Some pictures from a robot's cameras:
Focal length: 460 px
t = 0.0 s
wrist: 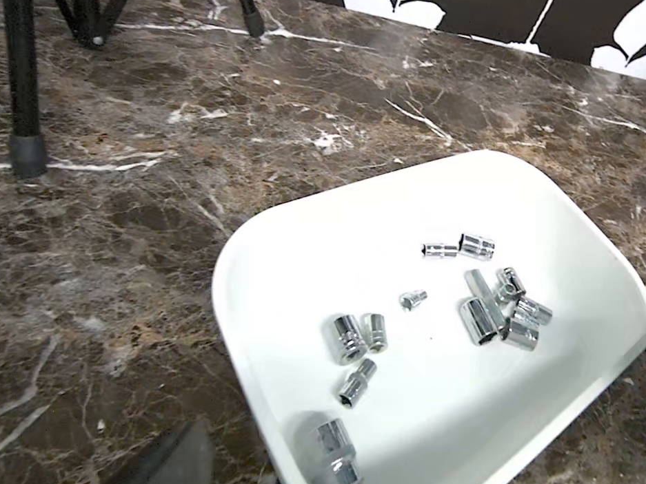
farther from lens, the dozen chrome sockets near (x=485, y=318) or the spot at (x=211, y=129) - the spot at (x=211, y=129)
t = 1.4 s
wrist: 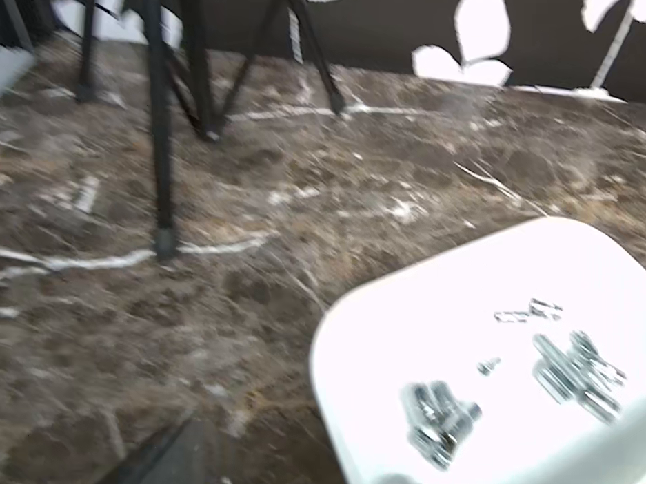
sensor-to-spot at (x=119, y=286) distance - 0.383 m
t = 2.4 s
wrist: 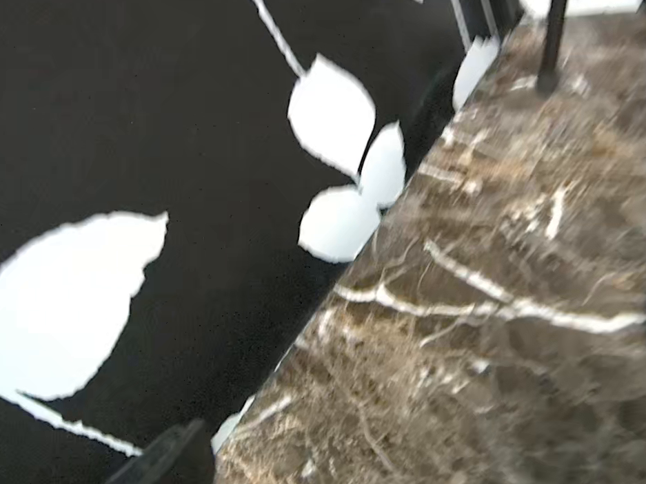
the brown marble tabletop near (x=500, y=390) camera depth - 0.236 m
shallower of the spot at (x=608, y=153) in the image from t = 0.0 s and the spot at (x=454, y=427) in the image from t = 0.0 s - the spot at (x=454, y=427) in the image from t = 0.0 s
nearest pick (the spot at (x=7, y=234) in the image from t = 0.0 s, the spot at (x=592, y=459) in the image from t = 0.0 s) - the spot at (x=592, y=459) in the image from t = 0.0 s
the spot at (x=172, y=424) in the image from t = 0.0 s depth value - 0.262 m
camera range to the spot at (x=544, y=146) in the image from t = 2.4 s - 0.323 m
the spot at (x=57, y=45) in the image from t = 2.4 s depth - 0.256 m
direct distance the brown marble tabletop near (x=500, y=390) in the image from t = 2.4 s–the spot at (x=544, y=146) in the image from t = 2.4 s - 0.181 m
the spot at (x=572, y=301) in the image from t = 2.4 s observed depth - 0.240 m
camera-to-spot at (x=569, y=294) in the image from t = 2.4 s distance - 0.244 m
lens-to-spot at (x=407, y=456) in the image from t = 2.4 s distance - 0.245 m
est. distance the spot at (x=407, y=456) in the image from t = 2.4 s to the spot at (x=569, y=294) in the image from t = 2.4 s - 0.119 m
